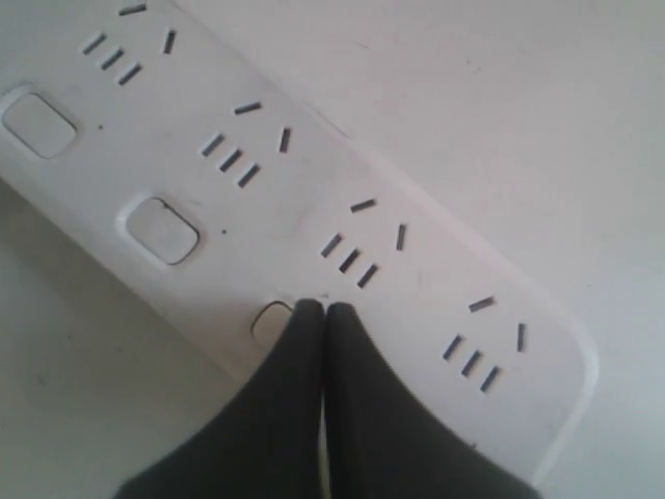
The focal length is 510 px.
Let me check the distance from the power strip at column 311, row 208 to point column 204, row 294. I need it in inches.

1.3 in or so.

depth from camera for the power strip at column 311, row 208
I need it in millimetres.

129 mm from the camera.

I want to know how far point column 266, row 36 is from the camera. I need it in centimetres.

Roughly 16.9 cm from the viewpoint.

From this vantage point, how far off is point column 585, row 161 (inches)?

It's 7.1 in away.

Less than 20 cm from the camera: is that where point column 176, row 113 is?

Yep.

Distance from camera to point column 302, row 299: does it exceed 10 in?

Nope.

